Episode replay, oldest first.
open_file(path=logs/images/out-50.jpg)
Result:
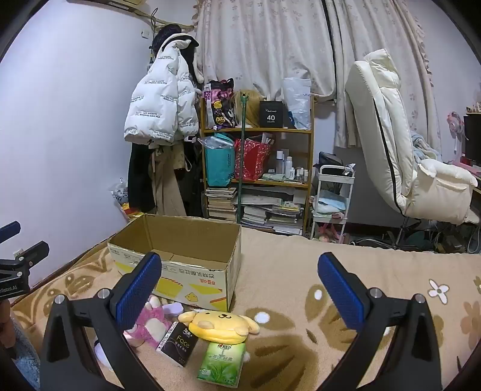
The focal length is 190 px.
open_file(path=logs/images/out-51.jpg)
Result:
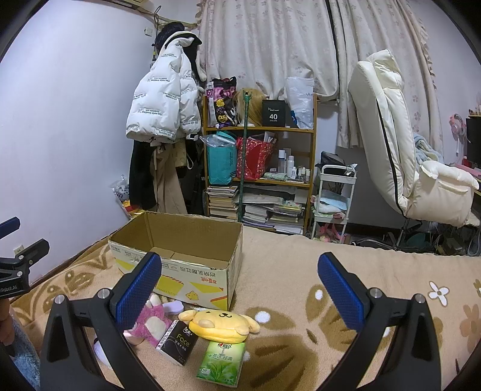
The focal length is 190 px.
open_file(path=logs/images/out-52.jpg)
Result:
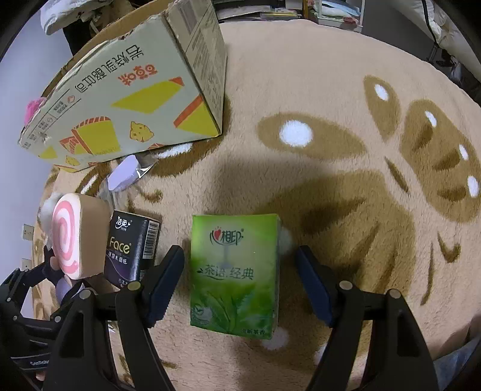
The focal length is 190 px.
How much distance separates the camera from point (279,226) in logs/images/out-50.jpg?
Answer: 47.7 in
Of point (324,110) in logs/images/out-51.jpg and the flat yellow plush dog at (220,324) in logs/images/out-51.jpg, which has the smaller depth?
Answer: the flat yellow plush dog at (220,324) in logs/images/out-51.jpg
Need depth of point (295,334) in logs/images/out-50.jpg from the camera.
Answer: 9.5 in
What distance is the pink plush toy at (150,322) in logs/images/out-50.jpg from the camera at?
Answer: 8.6 in
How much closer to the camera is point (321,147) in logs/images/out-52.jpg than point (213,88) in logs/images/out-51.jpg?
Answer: 32.7 in
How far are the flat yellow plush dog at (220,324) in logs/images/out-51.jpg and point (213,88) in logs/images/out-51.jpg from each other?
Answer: 44.5 in
